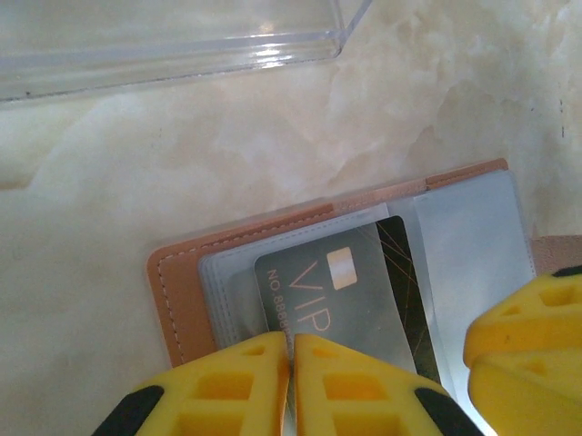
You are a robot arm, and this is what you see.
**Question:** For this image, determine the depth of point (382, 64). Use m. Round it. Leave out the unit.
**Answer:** 0.13

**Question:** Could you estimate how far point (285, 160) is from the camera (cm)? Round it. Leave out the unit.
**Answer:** 11

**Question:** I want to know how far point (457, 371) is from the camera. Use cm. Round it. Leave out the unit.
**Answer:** 13

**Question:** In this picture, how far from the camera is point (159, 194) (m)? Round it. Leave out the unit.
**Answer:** 0.09

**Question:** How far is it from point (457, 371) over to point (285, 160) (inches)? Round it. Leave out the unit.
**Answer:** 4

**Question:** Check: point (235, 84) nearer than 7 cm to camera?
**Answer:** no

